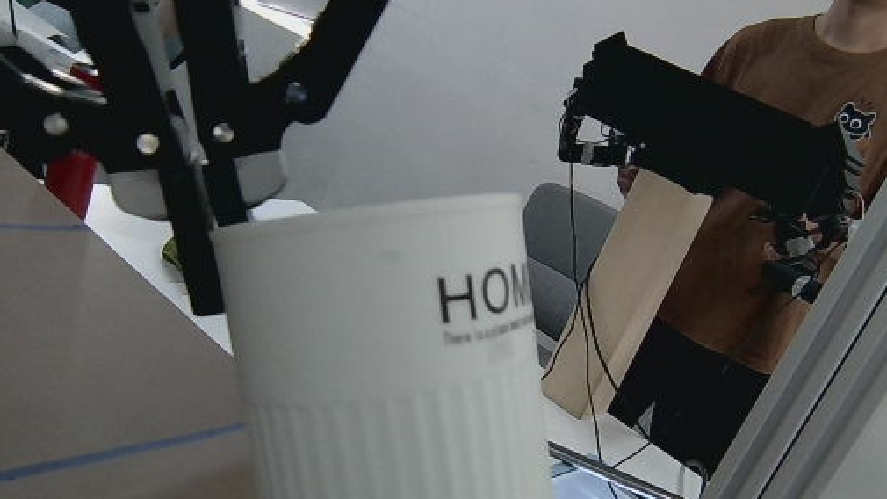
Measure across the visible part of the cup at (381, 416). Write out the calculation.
Real span ≈ 7.7 cm
Edge pixels: (249, 434), (540, 395)
Span in pixels = √((540 - 249)² + (434 - 395)²) = 294 px
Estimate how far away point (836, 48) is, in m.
1.58
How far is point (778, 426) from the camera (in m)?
0.49
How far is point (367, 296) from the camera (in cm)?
19.0
